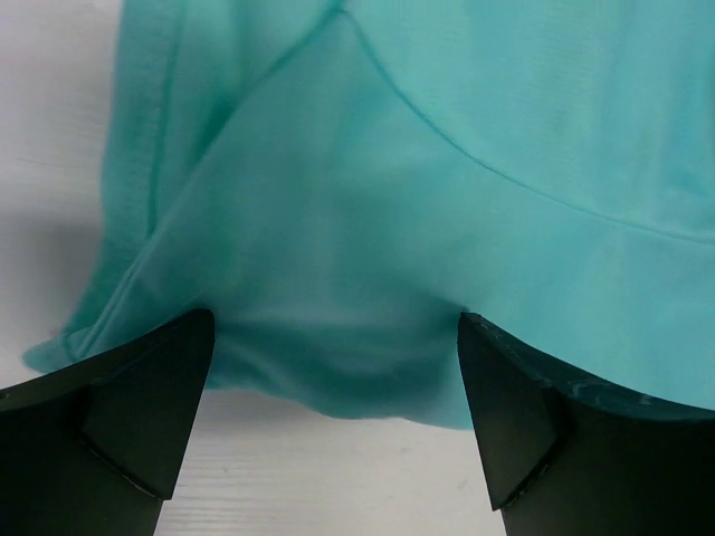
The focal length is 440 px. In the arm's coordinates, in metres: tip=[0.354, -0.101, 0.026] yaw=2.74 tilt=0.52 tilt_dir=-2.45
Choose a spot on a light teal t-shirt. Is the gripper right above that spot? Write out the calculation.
Light teal t-shirt: pixel (341, 175)
Going straight down, the gripper lands at: (330, 315)
Error right in the image: about 0.006 m
Error up in the image: about 0.048 m
Image right, in the arm's axes = (cos(yaw), sin(yaw)) = (cos(2.74), sin(2.74)) = (-0.920, 0.391)
Image up, in the arm's axes = (-sin(yaw), cos(yaw)) = (-0.391, -0.920)
Move = error right * image right + error up * image up = 0.006 * (-0.920, 0.391) + 0.048 * (-0.391, -0.920) = (-0.024, -0.042) m
New position = tip + move = (0.354, -0.101) + (-0.024, -0.042) = (0.330, -0.143) m
Distance to move = sqrt((-0.024)^2 + (-0.042)^2) = 0.048 m
Lined up (within 0.02 m)? 0.048 >= 0.02, so no
